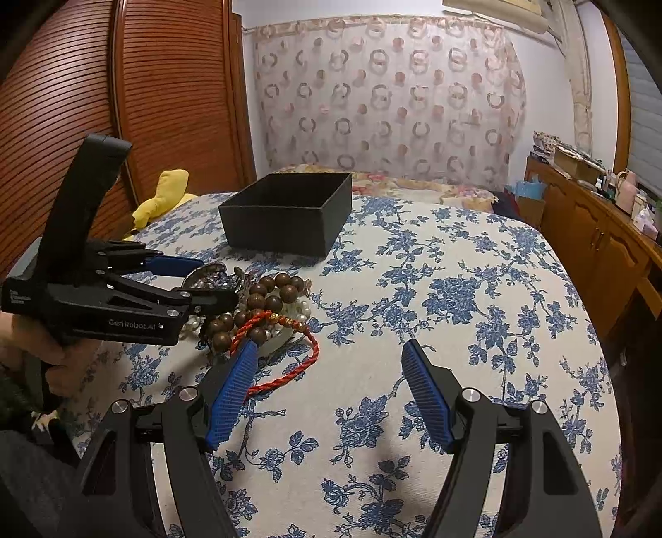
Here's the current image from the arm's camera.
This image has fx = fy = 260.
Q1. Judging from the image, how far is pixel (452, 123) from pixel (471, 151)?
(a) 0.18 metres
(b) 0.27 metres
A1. (b)

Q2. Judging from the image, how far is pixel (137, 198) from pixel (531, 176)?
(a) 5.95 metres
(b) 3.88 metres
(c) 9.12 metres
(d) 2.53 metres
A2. (d)

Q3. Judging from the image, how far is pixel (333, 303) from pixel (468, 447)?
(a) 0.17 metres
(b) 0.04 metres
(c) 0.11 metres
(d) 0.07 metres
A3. (a)

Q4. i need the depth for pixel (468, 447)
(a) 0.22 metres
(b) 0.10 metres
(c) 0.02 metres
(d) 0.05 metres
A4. (d)

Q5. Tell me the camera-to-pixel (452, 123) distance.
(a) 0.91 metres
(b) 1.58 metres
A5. (b)

